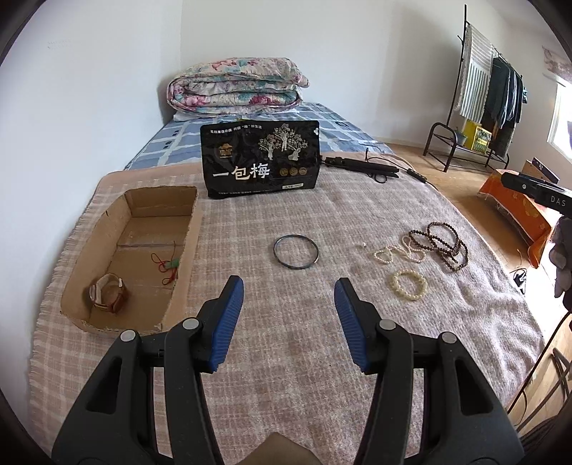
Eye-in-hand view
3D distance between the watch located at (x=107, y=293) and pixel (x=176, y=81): 40.4 inches
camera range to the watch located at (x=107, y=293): 9.1 inches
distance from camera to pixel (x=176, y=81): 31.8 inches
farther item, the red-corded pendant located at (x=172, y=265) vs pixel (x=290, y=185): pixel (x=290, y=185)
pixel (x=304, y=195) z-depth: 18.1 inches
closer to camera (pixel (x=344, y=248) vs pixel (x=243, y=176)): pixel (x=344, y=248)
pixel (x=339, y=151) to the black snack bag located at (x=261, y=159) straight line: 15.5 inches
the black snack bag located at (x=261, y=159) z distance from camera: 16.5 inches
